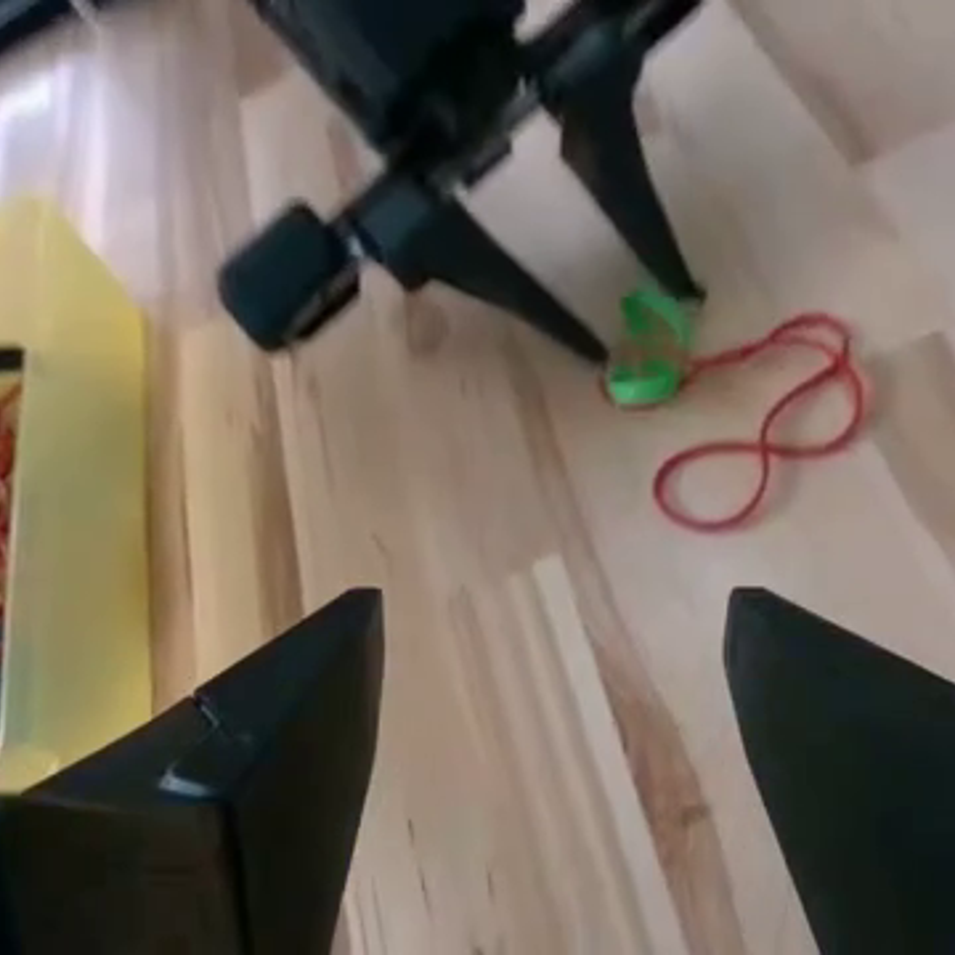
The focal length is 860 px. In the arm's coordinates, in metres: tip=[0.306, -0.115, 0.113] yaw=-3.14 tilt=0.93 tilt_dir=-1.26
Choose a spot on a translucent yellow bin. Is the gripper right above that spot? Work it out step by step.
Translucent yellow bin: at (6, 282)
Going straight down, the gripper lands at: (726, 797)
Gap right in the picture ≈ -0.269 m
Gap up in the picture ≈ 0.221 m
Picture right, in the arm's axes = (cos(yaw), sin(yaw)) = (cos(-3.14), sin(-3.14)) = (-1.000, -0.002)
Picture up, in the arm's axes = (-sin(yaw), cos(yaw)) = (0.002, -1.000)
Move = gap right * picture right + gap up * picture up = -0.269 * (-1.000, -0.002) + 0.221 * (0.002, -1.000) = (0.269, -0.220) m
Goal = tip + move = (0.306, -0.115) + (0.269, -0.220) = (0.575, -0.335) m
Distance to move = sqrt(0.269^2 + (-0.220)^2) = 0.348 m
Lined up (within 0.02 m)? 0.348 >= 0.02, so no
